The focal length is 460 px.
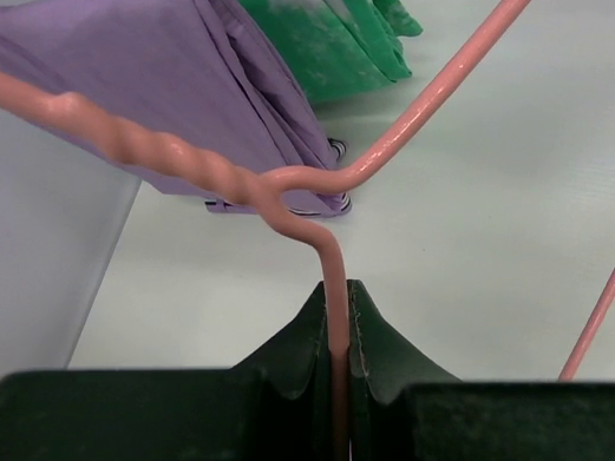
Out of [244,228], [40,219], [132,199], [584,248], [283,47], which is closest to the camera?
[584,248]

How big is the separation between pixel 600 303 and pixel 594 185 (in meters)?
0.101

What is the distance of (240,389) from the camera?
3.4 cm

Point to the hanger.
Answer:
[426,103]

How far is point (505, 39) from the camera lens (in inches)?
17.67

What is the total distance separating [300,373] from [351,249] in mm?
397

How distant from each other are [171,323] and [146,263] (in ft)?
0.323

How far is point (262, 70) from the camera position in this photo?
29.8 centimetres

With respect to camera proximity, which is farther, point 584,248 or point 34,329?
point 34,329

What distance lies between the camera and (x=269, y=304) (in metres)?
0.501

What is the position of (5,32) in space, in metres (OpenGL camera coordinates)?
(-0.203, 0.134, -0.322)

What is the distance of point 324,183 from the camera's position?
0.321 ft

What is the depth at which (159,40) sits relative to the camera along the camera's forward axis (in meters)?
0.277

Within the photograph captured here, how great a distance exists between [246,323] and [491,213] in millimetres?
280

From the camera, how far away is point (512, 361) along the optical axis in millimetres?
364

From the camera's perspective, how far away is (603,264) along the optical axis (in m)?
0.350

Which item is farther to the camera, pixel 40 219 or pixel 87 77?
pixel 40 219

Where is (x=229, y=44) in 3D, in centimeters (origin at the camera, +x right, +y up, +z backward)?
(-4.5, 10.8, -27.0)
